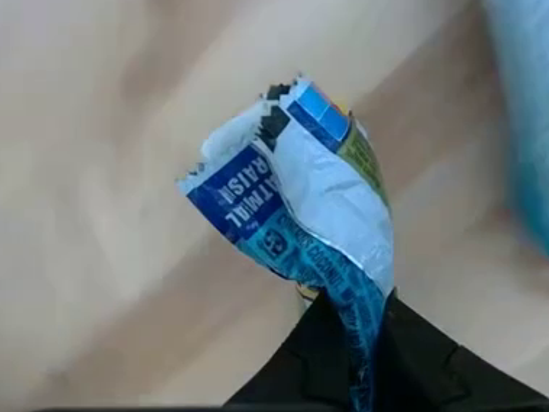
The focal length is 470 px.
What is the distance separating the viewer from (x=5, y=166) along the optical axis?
0.146 meters

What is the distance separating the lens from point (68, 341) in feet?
0.525

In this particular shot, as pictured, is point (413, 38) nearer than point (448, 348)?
No

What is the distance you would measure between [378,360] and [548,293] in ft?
0.269

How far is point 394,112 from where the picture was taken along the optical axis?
12.7 cm

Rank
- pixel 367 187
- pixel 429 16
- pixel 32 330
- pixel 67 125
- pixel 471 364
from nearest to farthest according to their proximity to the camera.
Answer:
pixel 471 364, pixel 367 187, pixel 429 16, pixel 67 125, pixel 32 330

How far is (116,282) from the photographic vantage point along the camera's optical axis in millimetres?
152

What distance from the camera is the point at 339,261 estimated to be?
0.272 feet

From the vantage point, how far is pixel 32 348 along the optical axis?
0.163m

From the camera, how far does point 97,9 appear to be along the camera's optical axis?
0.428ft

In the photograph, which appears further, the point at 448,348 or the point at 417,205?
the point at 417,205

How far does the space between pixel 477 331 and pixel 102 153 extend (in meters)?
0.125

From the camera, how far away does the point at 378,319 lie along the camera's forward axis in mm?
84

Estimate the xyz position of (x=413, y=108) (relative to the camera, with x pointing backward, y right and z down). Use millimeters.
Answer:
(-126, 38, -27)

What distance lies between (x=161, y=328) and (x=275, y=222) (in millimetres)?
88

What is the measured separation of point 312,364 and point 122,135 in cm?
9.7

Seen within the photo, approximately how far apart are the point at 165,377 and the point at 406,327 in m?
0.105

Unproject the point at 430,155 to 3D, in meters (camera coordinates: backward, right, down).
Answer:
(-0.128, 0.044, -0.014)

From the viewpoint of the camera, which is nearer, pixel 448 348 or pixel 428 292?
pixel 448 348

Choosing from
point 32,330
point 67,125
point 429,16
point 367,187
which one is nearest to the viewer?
point 367,187

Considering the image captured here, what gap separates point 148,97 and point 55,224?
5.0cm

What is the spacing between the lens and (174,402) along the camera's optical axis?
0.530ft

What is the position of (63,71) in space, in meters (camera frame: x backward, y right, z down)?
(-0.136, -0.059, -0.037)
